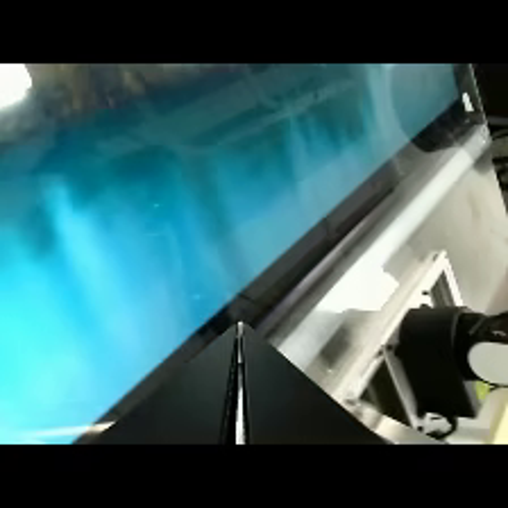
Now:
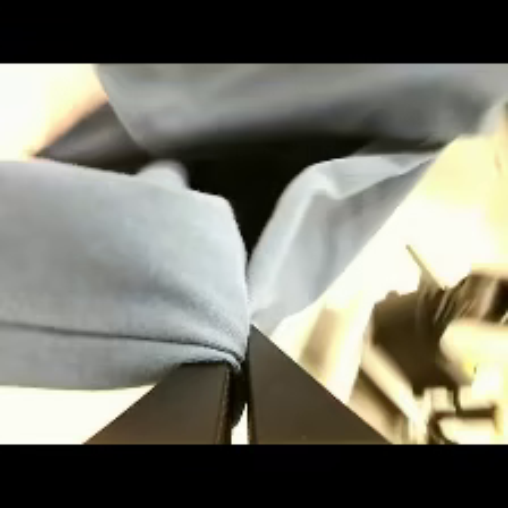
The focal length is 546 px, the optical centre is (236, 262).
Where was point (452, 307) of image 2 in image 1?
[484, 337]
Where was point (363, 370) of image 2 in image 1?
[380, 374]
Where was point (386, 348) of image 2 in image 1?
[406, 360]
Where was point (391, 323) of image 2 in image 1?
[418, 337]
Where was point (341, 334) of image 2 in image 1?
[369, 333]
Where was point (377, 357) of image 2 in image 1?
[395, 366]
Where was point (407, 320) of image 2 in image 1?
[436, 339]
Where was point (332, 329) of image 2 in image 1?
[363, 326]
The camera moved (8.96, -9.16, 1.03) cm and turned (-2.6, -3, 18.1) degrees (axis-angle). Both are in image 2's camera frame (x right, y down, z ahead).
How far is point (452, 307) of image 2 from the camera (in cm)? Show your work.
Same point in image 1: (484, 337)
Lens distortion: small
Without the rotation = (484, 337) rotated by (2.6, 3, -18.1) degrees = (526, 227)
Parallax in y = 227 - 307 = -80 px
Pixels from centre = 227 - 262 = -35 px
Depth = (focal length × move down - pixels from centre × move ahead) / parallax = (546 × (-9.16) - (-35) × 1.03) / (-80) = (-5001.36 - (-36.05)) / (-80) = -4965.31 / (-80) = 62.1 cm
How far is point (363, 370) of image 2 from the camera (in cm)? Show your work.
Same point in image 1: (380, 374)
Lens distortion: small
Without the rotation = (380, 374) rotated by (2.6, 3, -18.1) degrees = (434, 295)
Parallax in y = 295 - 370 = -75 px
Pixels from centre = 295 - 262 = 33 px
Depth = (focal length × move down - pixels from centre × move ahead) / parallax = (546 × (-9.16) - 33 × 1.03) / (-75) = (-5001.36 - 33.99) / (-75) = -5035.35 / (-75) = 67.1 cm
